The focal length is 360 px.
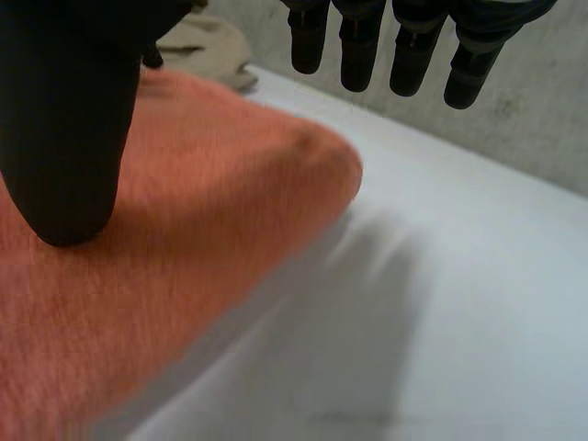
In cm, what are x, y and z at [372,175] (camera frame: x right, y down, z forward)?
(7.5, -3.8, 33.4)

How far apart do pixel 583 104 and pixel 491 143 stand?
112 millimetres

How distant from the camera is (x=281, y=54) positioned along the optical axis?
0.66 m

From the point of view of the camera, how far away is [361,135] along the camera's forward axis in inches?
17.50

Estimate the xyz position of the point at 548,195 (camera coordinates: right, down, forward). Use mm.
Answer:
(320, -28, 445)

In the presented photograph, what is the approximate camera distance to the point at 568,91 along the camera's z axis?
1.507 feet

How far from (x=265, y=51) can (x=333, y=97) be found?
0.17 m

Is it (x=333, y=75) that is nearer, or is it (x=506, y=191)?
(x=506, y=191)

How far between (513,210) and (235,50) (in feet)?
1.25

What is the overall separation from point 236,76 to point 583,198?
47.8 cm

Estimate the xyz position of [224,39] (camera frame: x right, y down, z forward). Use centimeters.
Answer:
(-9.0, -24.3, 49.0)

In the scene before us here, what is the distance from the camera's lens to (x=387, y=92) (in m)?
0.58

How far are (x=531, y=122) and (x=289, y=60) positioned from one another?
0.40 m

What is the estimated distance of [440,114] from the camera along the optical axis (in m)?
0.55

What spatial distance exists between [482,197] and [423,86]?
25.2cm

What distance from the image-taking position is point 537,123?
487 mm

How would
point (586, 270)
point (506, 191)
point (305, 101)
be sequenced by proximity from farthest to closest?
point (305, 101) → point (506, 191) → point (586, 270)

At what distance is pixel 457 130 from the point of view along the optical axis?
1.783 ft

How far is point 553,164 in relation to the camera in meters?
0.49

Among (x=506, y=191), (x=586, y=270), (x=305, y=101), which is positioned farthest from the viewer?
(x=305, y=101)

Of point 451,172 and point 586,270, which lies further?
point 451,172

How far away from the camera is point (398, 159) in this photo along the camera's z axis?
15.88 inches

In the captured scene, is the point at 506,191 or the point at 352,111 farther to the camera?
the point at 352,111
